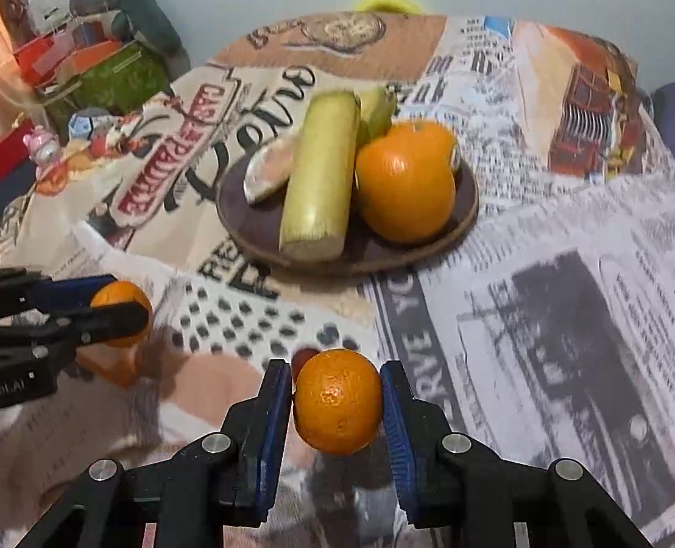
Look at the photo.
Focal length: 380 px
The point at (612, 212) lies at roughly 228 millimetres from the camera.
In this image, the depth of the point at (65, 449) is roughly 165 millimetres.
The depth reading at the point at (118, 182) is 352 millimetres.
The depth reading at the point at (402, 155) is 203 millimetres.
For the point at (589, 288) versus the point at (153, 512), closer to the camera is the point at (153, 512).
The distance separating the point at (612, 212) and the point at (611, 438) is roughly 172 millimetres.
